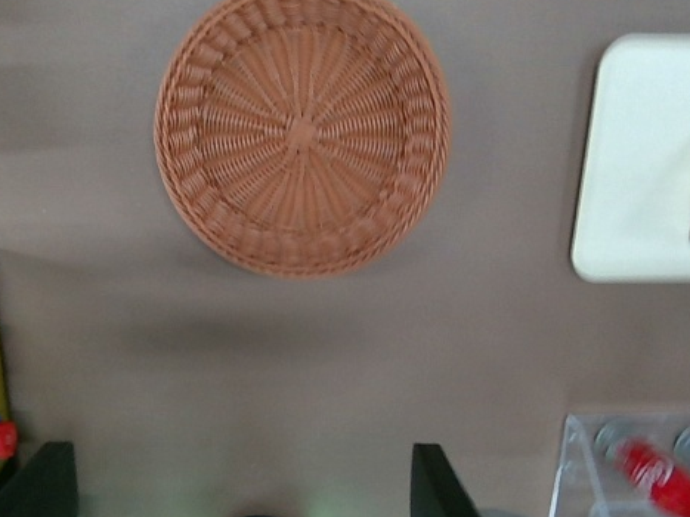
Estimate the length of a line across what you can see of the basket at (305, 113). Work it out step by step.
Actual span ~ 28.8 cm
Edge pixels: (155, 126), (448, 126)
Span in the image = 448 - 155 = 293 px
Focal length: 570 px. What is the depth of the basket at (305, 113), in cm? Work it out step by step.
Depth = focal length * actual span / span in the image = 570 * 28.8 / 293 = 56.0 cm
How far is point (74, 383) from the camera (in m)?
0.691
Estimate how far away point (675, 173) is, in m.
0.646
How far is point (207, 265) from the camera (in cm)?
65.6
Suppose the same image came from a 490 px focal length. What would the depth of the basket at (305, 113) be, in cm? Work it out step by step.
Depth = focal length * actual span / span in the image = 490 * 28.8 / 293 = 48.2 cm
